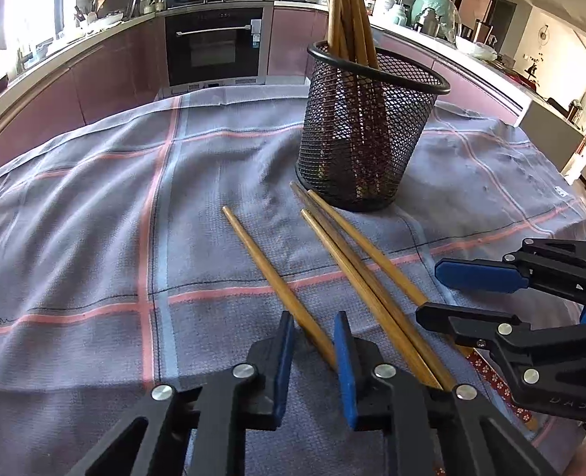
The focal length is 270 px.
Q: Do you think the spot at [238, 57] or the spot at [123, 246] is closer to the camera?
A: The spot at [123, 246]
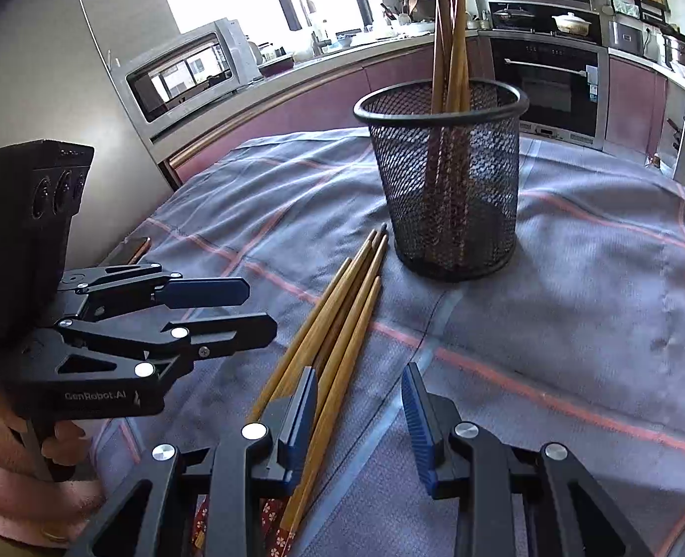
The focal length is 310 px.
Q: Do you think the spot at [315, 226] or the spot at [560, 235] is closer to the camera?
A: The spot at [560, 235]
